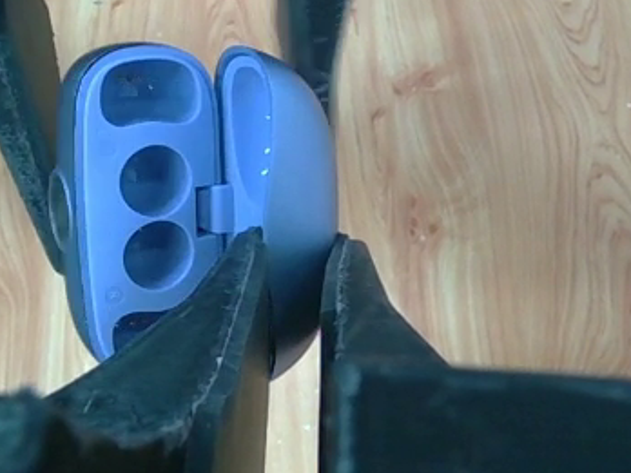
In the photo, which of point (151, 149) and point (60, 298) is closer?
point (151, 149)

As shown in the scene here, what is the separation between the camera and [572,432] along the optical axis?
3.3cm

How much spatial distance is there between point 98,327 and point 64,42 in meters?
0.43

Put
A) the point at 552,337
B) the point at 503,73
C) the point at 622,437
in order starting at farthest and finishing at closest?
the point at 503,73 > the point at 552,337 > the point at 622,437

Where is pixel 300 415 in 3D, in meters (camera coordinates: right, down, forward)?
(-0.008, 0.091, 0.409)

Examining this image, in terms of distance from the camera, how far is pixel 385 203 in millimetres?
435

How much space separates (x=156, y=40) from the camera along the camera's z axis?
51.0cm

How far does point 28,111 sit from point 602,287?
1.050 feet

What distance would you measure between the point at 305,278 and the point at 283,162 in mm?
21

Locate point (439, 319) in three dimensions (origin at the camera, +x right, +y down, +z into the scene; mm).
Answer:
(64, 42, 408)

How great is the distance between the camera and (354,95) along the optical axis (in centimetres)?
46.2

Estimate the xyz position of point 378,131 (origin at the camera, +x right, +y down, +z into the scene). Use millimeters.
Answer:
(36, -62, 451)

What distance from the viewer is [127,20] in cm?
52.1

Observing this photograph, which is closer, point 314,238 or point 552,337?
point 314,238

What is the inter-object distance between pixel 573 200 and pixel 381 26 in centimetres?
15.9

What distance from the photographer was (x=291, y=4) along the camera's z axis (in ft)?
0.48

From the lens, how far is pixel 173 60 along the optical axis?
139 millimetres

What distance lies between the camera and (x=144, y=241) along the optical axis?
145 mm

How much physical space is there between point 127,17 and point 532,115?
0.28 m

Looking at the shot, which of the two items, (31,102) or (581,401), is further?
(31,102)

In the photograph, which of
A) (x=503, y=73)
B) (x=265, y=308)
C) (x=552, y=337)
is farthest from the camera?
(x=503, y=73)

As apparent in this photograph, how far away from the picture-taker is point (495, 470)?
0.03m

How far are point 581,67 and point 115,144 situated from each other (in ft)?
1.19
